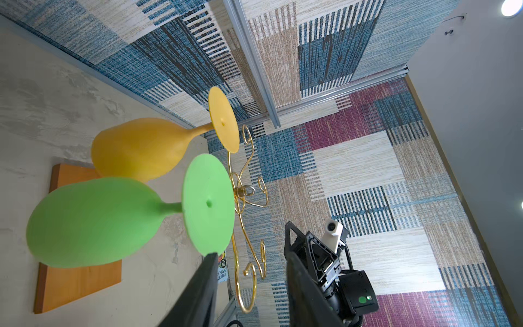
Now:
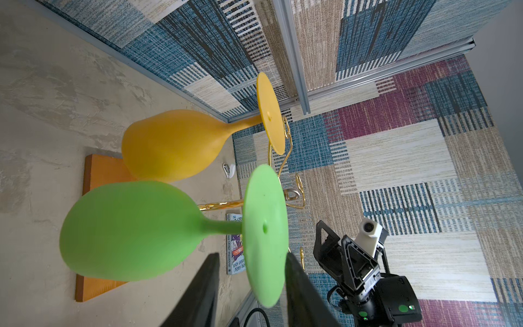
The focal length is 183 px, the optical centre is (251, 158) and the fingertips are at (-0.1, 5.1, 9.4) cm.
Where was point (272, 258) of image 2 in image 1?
[216, 226]
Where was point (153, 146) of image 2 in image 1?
[121, 149]
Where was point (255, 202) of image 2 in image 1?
[198, 182]
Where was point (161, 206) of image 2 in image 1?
[123, 194]
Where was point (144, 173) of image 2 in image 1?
[111, 172]
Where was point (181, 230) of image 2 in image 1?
[140, 214]
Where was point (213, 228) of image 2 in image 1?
[169, 208]
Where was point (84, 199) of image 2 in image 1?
[49, 196]
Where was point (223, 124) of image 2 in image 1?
[185, 129]
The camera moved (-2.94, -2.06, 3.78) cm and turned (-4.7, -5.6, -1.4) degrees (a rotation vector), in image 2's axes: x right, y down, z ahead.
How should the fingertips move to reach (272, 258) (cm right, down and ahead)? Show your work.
Same point in image 1: (216, 226)
Lens distortion: small
Without the rotation = (216, 226) rotated by (4.7, 5.6, 1.4) degrees = (234, 208)
Disparity in y = 208 - 258 = -50 px
Pixels from centre = 208 - 158 = 50 px
Depth = (focal length * move down - pixels from centre * move ahead) / disparity = (183 * (-2.06) - 50 * 3.78) / (-50) = (-376.98 - 189) / (-50) = -565.98 / (-50) = 11.3 cm
Right of the camera: about 1.3 cm
Down from the camera: about 5.8 cm
Offset = (right, down, depth) - fingertips = (1.3, 5.8, 11.3) - (-0.1, 5.1, 9.4) = (1.4, 0.7, 1.9) cm
Would the fingertips close on that exact spot? maybe
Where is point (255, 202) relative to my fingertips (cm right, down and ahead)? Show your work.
Same point in image 1: (198, 182)
Lens distortion: small
Without the rotation = (198, 182) rotated by (4.7, 5.6, 1.4) degrees = (217, 165)
Disparity in x = 217 - 255 = -38 px
Pixels from centre = 217 - 251 = -34 px
Depth = (focal length * move right - pixels from centre * move ahead) / disparity = (183 * (-2.94) - (-34) * 3.78) / (-38) = (-538.02 - (-128.52)) / (-38) = -409.5 / (-38) = 10.8 cm
Right of the camera: about 0.2 cm
Down from the camera: about 2.4 cm
Offset = (right, down, depth) - fingertips = (0.2, 2.4, 10.8) - (-0.1, 5.1, 9.4) = (0.3, -2.7, 1.4) cm
Would the fingertips close on that exact spot? no
